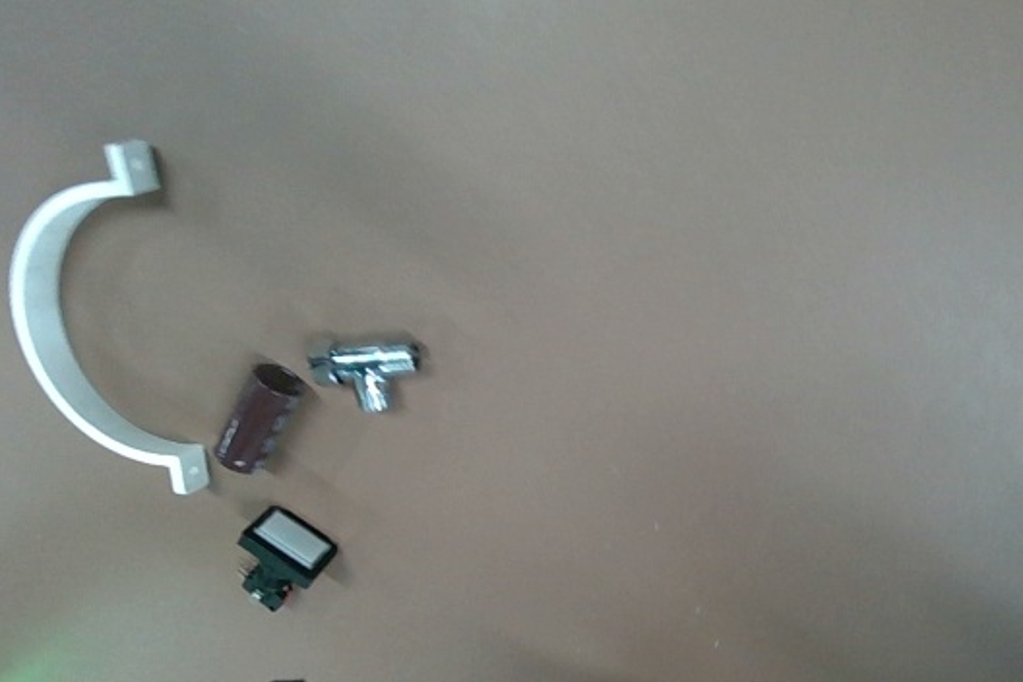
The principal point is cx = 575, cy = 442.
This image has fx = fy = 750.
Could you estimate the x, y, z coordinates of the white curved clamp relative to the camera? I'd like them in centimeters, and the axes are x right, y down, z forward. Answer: (-31.1, -5.9, 44.8)
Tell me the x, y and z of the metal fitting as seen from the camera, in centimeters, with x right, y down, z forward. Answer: (-11.1, -4.0, 40.9)
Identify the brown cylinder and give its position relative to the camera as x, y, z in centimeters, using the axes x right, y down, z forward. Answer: (-17.7, -1.4, 42.4)
